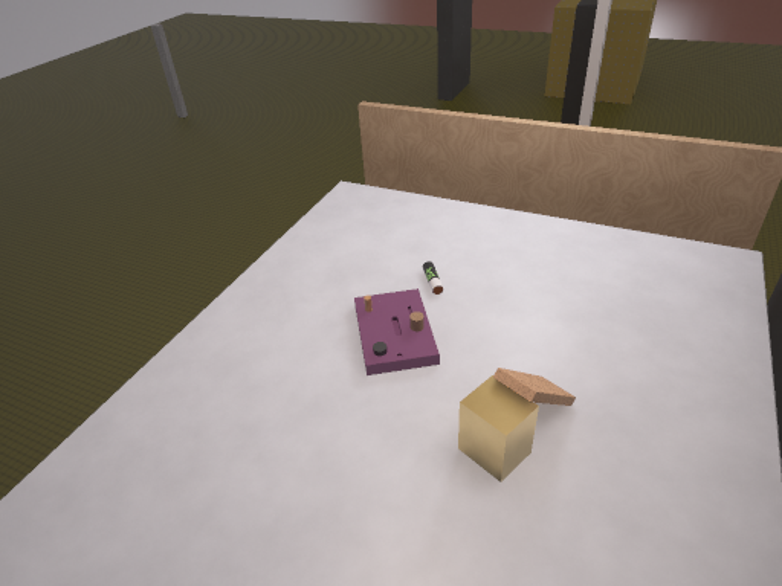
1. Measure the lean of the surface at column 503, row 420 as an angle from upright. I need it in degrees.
89
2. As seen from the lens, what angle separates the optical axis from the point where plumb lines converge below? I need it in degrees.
52
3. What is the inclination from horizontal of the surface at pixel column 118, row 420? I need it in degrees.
0
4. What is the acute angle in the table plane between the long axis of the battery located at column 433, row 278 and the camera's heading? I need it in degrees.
8
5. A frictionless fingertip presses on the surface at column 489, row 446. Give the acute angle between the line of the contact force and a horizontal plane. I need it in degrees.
0
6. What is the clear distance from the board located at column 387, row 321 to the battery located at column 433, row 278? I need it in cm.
2
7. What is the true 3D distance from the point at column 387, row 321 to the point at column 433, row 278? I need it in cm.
12
